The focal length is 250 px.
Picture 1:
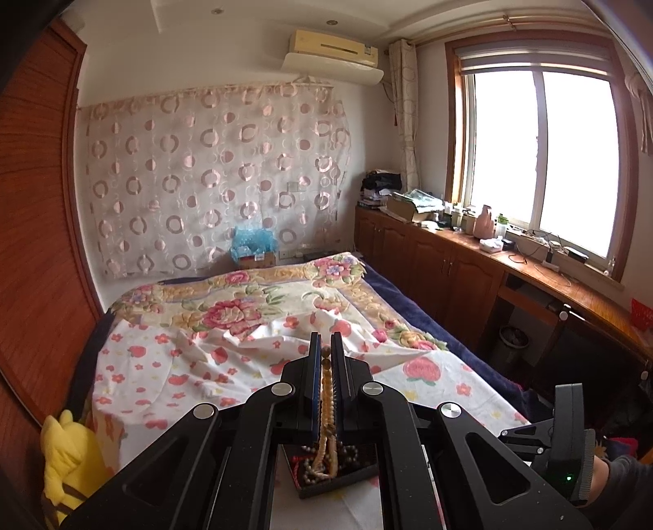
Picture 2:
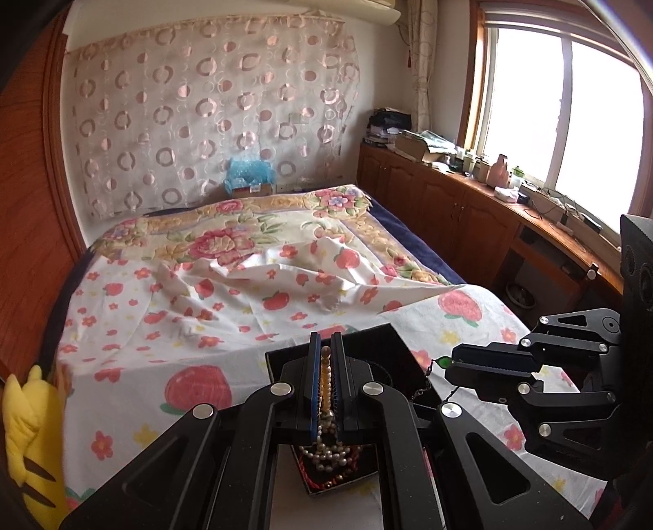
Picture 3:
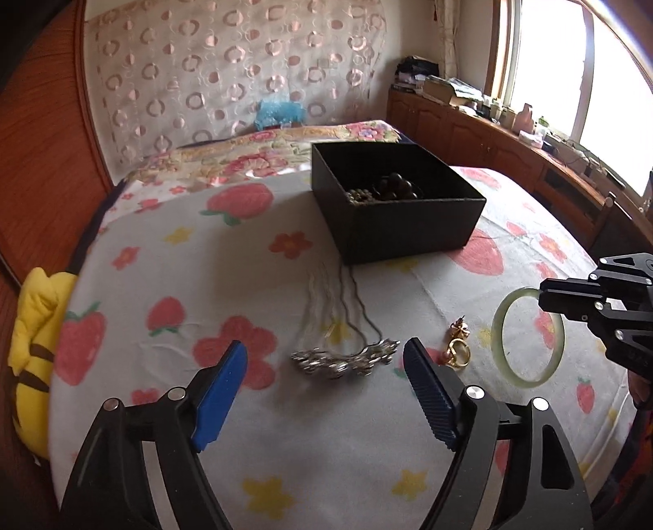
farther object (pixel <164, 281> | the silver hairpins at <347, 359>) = pixel <164, 281>
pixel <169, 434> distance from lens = 0.05m
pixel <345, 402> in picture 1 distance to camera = 0.07m
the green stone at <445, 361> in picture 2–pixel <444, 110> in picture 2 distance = 2.11m
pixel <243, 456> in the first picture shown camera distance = 0.05m
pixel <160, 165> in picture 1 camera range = 1.42m
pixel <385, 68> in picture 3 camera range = 1.52m
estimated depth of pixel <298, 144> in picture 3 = 1.07m
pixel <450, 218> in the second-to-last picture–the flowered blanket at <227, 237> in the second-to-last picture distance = 1.24m
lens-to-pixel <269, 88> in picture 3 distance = 1.47m
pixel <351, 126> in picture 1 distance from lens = 1.93m
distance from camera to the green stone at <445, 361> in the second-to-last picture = 0.14m
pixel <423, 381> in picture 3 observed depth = 0.09m
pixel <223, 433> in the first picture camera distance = 0.06m
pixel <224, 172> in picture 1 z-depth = 1.68m
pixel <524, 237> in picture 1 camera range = 1.20m
